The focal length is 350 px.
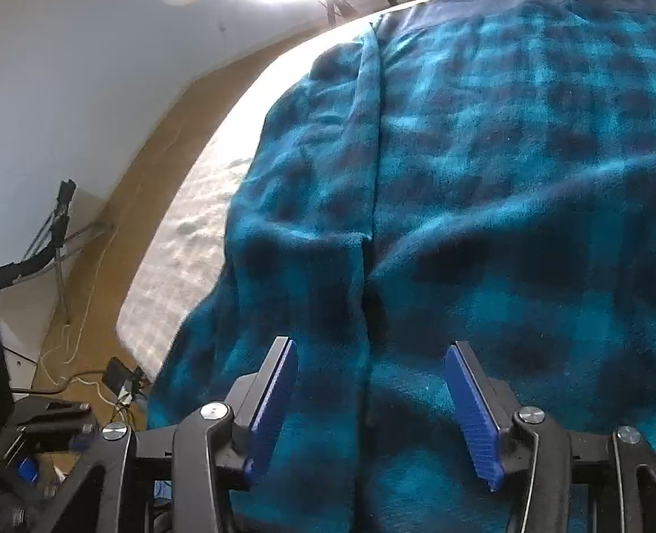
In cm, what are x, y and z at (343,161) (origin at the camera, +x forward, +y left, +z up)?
(29.0, -1.3, 9.0)

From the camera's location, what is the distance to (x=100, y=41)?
5.475 ft

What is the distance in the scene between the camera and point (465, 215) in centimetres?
19.9

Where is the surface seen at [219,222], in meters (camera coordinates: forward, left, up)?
(0.408, 0.131, 0.052)

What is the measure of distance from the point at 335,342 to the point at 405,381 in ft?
0.173

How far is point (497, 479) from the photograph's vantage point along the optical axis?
6.0 cm

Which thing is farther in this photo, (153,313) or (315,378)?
(153,313)

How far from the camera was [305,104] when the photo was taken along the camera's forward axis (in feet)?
1.241

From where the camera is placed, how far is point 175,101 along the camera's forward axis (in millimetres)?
2322

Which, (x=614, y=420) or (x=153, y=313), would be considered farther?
(x=153, y=313)

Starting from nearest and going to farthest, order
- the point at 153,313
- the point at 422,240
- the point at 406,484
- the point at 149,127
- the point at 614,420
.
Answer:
the point at 614,420 → the point at 406,484 → the point at 422,240 → the point at 153,313 → the point at 149,127

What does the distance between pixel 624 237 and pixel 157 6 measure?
2950 millimetres

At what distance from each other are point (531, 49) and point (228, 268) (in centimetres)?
34.4

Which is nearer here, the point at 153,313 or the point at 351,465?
the point at 351,465

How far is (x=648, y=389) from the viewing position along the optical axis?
0.337 feet

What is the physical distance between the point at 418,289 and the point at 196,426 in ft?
0.498

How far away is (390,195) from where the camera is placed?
0.818 ft

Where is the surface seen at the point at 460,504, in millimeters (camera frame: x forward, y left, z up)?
(126, -57, -111)

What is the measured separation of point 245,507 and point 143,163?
7.652 ft

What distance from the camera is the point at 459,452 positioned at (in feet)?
0.460

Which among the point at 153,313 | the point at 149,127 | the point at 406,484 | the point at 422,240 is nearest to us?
the point at 406,484

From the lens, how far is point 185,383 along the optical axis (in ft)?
0.886

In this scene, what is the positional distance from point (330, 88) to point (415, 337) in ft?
1.012
